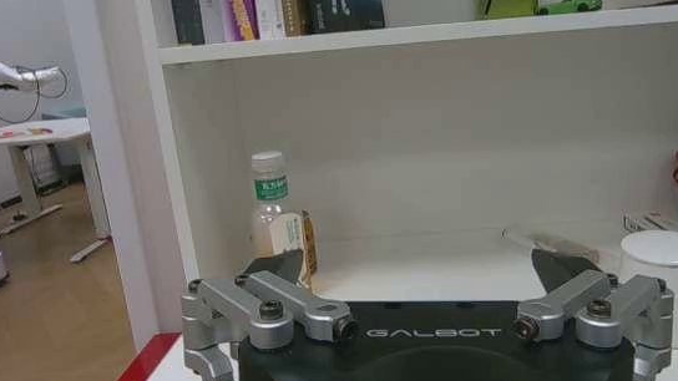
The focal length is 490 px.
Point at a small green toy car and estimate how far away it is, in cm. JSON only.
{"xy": [581, 3], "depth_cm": 53.9}
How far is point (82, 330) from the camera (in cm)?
211.5
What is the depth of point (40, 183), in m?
4.493
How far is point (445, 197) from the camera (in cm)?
84.5
